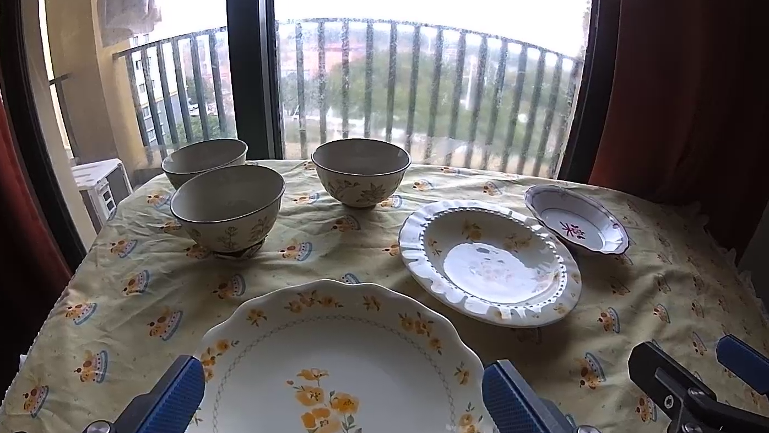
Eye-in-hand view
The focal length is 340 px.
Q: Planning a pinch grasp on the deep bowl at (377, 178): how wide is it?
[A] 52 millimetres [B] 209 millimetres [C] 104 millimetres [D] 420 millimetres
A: [C]
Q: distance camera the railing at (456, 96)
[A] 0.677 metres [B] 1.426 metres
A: [A]
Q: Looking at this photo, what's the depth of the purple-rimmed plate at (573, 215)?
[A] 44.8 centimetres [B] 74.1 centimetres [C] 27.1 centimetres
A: [A]
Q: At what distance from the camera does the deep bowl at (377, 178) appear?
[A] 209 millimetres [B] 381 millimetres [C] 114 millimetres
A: [B]
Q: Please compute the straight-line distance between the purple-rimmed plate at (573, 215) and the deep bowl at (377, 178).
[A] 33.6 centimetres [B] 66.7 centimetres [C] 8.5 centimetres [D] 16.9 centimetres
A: [A]
